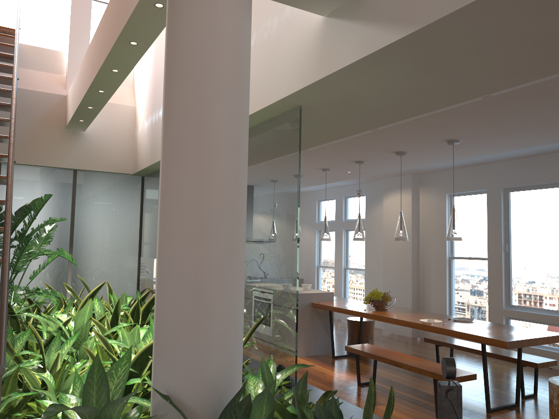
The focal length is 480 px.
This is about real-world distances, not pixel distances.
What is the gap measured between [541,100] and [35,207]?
411 centimetres

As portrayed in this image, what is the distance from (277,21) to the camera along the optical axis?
2.81 meters

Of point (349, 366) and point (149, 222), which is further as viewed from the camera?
point (349, 366)

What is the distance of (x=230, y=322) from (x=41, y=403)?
4.10ft

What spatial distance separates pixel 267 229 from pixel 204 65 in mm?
1516

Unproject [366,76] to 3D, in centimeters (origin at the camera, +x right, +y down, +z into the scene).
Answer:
(42, -64, 233)

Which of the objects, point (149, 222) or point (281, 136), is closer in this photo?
point (281, 136)

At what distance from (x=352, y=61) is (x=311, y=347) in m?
4.99

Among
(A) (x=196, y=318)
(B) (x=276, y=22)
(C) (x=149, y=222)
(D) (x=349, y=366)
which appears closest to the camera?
(A) (x=196, y=318)

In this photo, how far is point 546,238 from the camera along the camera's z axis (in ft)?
20.6

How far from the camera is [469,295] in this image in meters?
7.26

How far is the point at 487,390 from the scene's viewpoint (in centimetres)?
431

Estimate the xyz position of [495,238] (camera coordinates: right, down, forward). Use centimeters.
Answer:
(306, 40, 684)

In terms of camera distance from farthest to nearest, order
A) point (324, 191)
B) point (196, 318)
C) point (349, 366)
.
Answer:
point (324, 191) → point (349, 366) → point (196, 318)

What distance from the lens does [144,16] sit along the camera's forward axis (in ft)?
8.87

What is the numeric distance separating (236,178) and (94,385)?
91cm

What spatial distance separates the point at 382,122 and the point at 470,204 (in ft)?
15.7

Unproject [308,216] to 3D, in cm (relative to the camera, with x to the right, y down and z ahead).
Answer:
(67, 16, 1104)

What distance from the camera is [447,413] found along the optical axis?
225 centimetres

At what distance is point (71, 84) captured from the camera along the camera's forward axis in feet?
18.2

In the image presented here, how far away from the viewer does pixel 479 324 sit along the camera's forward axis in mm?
4880

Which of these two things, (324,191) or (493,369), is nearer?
(493,369)

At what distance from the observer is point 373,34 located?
6.73ft
